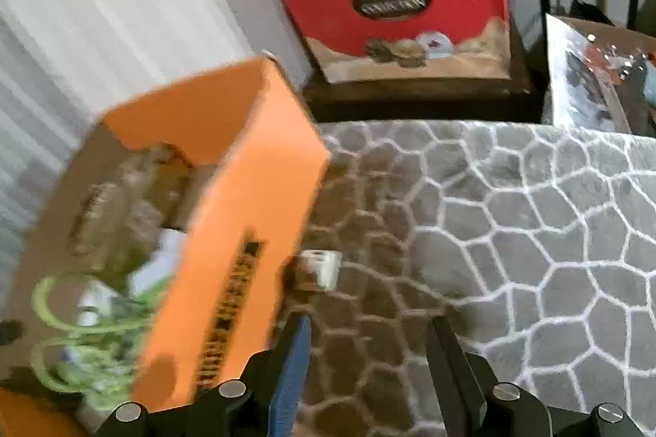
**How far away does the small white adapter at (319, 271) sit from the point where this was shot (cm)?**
22 centimeters

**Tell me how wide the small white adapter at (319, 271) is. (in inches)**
1 inch

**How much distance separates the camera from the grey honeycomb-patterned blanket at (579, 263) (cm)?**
18 centimeters

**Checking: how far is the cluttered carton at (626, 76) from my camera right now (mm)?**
412 millimeters

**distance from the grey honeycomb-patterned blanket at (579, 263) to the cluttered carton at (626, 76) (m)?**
0.45 meters

